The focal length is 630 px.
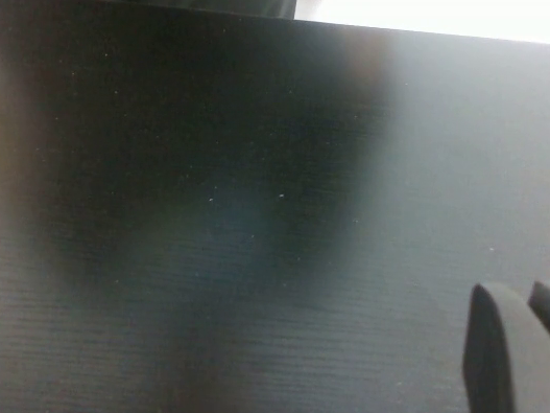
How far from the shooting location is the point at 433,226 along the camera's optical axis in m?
0.395

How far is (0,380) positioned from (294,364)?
13.4 cm

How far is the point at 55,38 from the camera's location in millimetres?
502

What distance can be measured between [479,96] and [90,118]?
30.1cm

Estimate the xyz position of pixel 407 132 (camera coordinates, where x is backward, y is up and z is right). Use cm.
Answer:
(-46.7, 5.5, 9.8)

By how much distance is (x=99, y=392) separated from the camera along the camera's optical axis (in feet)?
0.934

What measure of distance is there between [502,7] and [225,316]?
527 mm

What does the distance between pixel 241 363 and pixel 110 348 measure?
0.207ft

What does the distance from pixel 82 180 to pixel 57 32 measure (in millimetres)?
176

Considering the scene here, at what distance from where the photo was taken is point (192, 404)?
0.933ft

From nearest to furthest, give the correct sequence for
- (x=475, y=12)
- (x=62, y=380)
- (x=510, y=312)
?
(x=510, y=312) → (x=62, y=380) → (x=475, y=12)

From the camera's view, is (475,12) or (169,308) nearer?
(169,308)

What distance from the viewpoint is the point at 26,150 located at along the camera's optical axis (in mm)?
407

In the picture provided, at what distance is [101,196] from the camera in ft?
1.261

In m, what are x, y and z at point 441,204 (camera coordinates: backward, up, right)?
(-0.412, 0.001, 0.109)

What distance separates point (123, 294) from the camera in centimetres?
33.1

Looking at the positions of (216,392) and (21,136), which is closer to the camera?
(216,392)

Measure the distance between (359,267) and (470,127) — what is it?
0.591 ft

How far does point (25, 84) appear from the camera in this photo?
0.458 m

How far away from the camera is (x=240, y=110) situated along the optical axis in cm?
46.2

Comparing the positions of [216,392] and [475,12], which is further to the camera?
[475,12]

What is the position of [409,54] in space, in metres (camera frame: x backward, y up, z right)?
(-0.544, 0.129, 0.115)

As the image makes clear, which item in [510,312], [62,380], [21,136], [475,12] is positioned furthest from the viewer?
[475,12]
